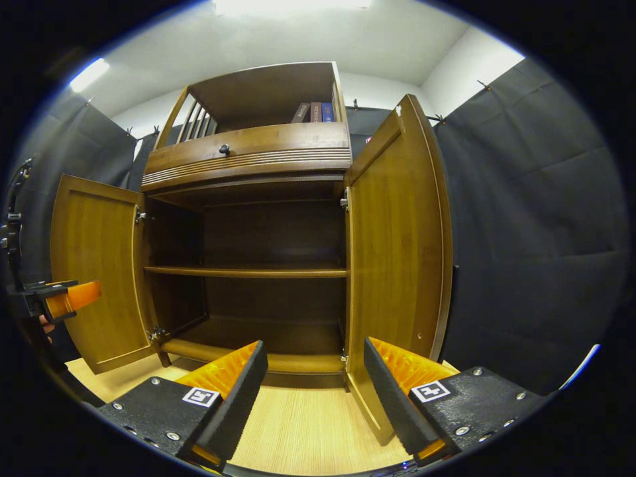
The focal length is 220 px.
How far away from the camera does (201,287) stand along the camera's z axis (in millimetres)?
792

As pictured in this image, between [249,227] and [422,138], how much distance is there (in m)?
0.75

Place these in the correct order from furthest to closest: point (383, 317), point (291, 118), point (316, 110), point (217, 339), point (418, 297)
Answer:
point (291, 118) → point (316, 110) → point (217, 339) → point (383, 317) → point (418, 297)

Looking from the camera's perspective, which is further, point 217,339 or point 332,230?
point 332,230

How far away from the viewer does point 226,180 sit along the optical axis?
0.46 metres

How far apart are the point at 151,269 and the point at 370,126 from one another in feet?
4.24

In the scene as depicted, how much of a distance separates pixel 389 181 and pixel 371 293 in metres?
0.18

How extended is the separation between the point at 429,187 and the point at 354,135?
108.5 cm

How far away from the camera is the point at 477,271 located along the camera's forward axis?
0.82 m

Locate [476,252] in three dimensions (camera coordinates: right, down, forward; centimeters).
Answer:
(78.9, 7.0, 83.3)

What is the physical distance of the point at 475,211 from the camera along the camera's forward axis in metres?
0.85

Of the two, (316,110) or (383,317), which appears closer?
(383,317)

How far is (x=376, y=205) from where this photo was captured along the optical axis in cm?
27.3

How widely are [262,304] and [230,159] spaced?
25.01 inches

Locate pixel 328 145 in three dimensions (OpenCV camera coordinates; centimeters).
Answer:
(2.7, -24.6, 45.0)

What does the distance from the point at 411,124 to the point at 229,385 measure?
260 mm

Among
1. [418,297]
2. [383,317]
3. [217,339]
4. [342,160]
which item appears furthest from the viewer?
[217,339]

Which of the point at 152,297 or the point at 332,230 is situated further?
the point at 332,230

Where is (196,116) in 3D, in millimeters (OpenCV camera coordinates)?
(-535, -624, 679)

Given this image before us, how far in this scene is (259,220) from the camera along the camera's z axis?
805 millimetres

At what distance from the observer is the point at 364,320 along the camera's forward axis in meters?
0.32

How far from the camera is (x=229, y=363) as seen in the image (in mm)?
101

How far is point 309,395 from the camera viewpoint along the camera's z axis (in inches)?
15.97
